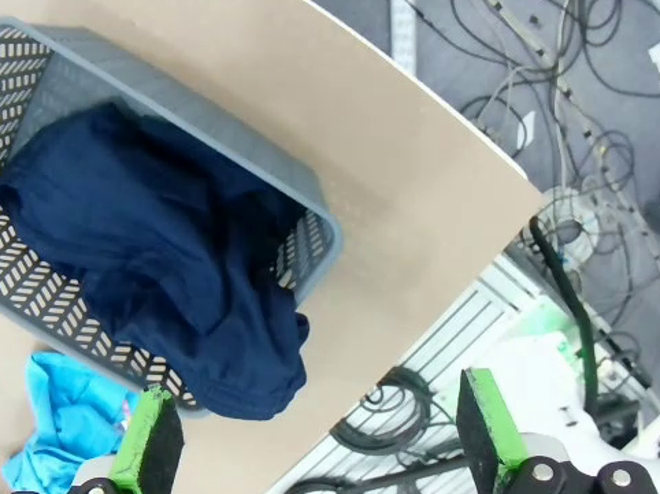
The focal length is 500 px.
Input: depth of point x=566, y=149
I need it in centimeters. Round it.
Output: Maybe 133 centimeters.
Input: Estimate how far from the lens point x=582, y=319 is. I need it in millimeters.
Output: It's roughly 676 millimeters from the lens.
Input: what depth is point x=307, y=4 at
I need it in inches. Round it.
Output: Estimated at 15 inches.
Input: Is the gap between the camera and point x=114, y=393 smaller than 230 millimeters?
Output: No
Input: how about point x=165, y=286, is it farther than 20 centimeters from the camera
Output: Yes
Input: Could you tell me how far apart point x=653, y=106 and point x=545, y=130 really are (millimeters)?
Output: Roughly 407 millimeters.
